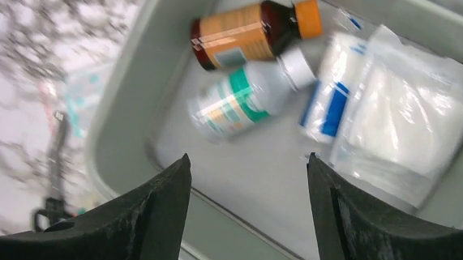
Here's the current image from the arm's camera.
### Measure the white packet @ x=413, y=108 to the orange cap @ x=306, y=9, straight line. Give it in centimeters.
roughly 10.6 cm

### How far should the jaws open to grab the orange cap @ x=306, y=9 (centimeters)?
roughly 1.6 cm

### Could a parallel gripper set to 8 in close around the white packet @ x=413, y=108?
yes

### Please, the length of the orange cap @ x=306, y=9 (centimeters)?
roughly 2.7 cm

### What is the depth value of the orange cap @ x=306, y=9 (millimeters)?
roughly 231 mm

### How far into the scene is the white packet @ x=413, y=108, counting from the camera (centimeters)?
roughly 22.9 cm

